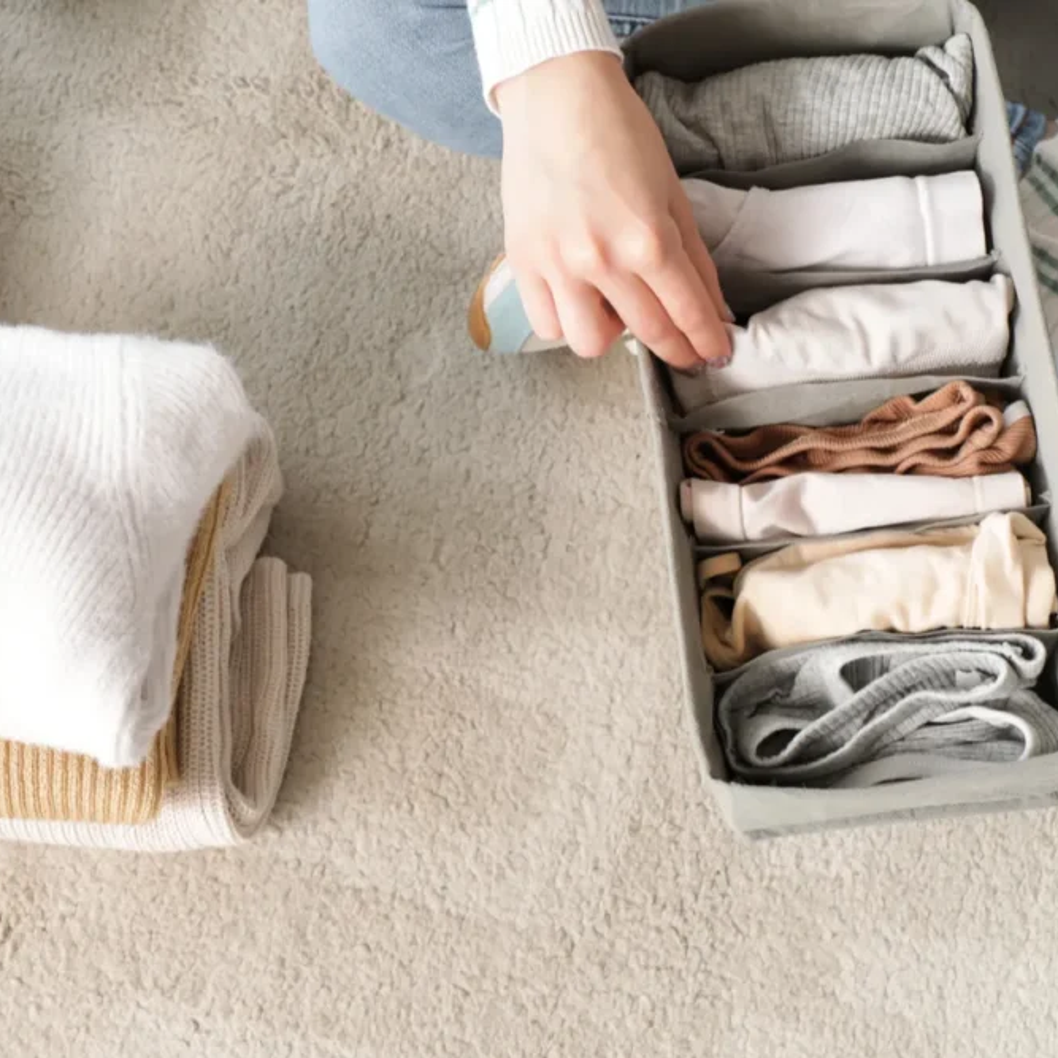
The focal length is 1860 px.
The vector from the folded gray garment located at (889, 708) to the folded brown knit garment located at (877, 441) has a length of 104 millimeters.
The estimated length of the folded brown knit garment located at (877, 441) is 134 millimeters.
The range from the camera to the folded gray garment located at (889, 708) is 700 millimeters.
